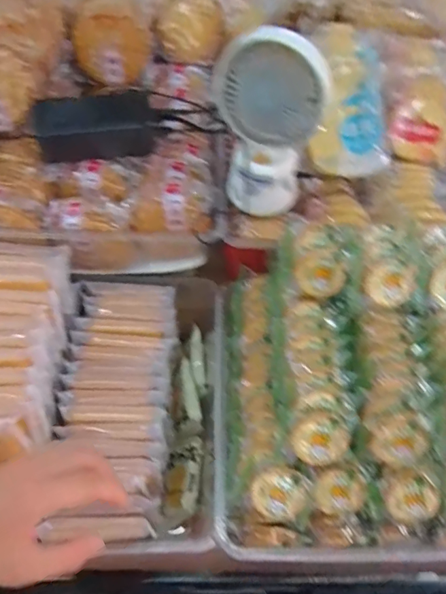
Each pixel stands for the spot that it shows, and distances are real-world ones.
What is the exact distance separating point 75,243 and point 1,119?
0.582 ft

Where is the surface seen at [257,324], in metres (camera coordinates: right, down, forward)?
(0.039, 0.031, 0.513)

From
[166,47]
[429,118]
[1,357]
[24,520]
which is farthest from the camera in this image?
[166,47]

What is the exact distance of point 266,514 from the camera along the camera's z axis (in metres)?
0.422

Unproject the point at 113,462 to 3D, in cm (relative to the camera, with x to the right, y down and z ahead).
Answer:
(-10.7, 16.2, 44.6)

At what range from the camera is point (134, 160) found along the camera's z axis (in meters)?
0.534

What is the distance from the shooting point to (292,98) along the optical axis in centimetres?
43.0

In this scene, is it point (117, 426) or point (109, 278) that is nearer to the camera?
point (117, 426)

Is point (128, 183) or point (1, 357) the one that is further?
point (128, 183)

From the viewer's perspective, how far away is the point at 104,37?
565 millimetres

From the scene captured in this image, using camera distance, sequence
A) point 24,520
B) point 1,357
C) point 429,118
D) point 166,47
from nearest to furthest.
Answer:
point 24,520, point 1,357, point 429,118, point 166,47

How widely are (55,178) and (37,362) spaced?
222 millimetres

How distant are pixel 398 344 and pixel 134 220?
1.005ft

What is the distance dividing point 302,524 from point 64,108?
50.3 centimetres

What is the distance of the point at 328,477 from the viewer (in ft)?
1.414

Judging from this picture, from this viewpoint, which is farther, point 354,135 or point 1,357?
point 354,135

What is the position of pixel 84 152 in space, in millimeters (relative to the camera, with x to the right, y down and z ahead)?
(-165, -173, 545)

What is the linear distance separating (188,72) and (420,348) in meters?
0.455

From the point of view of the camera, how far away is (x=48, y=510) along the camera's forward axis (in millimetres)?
291

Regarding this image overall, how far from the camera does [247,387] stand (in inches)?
18.86

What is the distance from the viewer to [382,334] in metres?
0.454

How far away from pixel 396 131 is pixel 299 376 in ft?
1.064

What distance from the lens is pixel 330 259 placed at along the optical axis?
0.449 m
